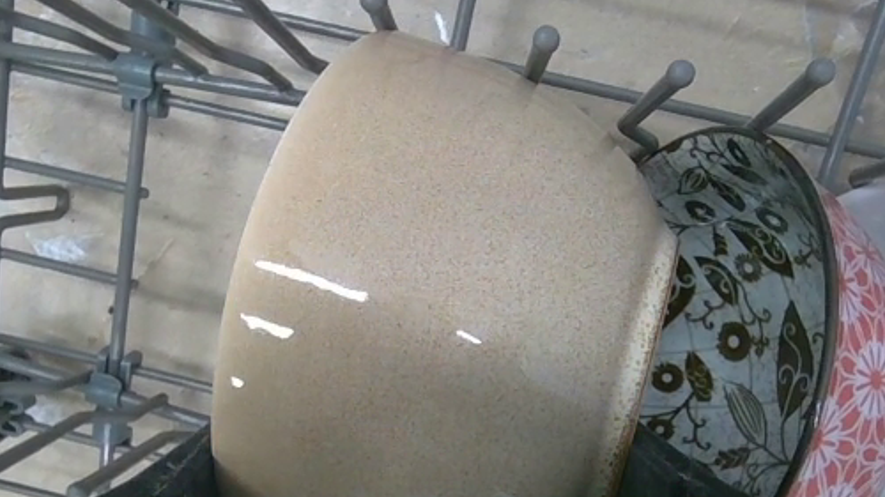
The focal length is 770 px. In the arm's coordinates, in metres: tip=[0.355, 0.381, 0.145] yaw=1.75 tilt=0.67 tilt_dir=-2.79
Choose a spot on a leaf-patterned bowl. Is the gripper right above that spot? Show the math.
Leaf-patterned bowl: pixel (777, 388)
Where the gripper would land: (427, 434)
Offset right in the image ≈ 0.061 m
Offset up in the image ≈ 0.014 m
Image right, in the arm's axes = (cos(yaw), sin(yaw)) = (cos(1.75), sin(1.75)) = (-0.178, 0.984)
Image up, in the arm's axes = (-sin(yaw), cos(yaw)) = (-0.984, -0.178)
Move = offset right · image right + offset up · image up = 0.061 · (-0.178, 0.984) + 0.014 · (-0.984, -0.178) = (-0.025, 0.058) m
New position = tip + move = (0.355, 0.381) + (-0.025, 0.058) = (0.330, 0.439) m
Length of the move = √((-0.025)² + 0.058²) = 0.063 m
Lined up (within 0.02 m)? 0.063 ≥ 0.02, so no
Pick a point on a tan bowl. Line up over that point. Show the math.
Tan bowl: pixel (450, 285)
Where the gripper would land: (427, 434)
Offset right in the image ≈ 0.007 m
Offset up in the image ≈ 0.033 m
Image right, in the arm's axes = (cos(yaw), sin(yaw)) = (cos(1.75), sin(1.75)) = (-0.178, 0.984)
Image up, in the arm's axes = (-sin(yaw), cos(yaw)) = (-0.984, -0.178)
Move = offset right · image right + offset up · image up = 0.007 · (-0.178, 0.984) + 0.033 · (-0.984, -0.178) = (-0.034, 0.001) m
New position = tip + move = (0.355, 0.381) + (-0.034, 0.001) = (0.321, 0.382) m
Length of the move = √((-0.034)² + 0.001²) = 0.034 m
Lined up already (within 0.02 m)? 0.034 ≥ 0.02, so no
